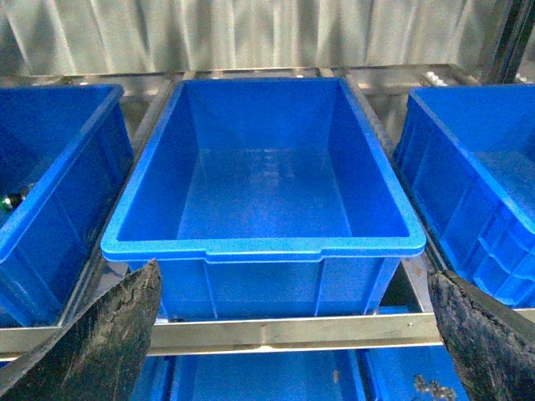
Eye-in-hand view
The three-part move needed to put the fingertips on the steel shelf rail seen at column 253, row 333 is 1.0 in left, 11.2 in down and 8.1 in forward.
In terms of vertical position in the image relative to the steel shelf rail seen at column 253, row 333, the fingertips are further up.
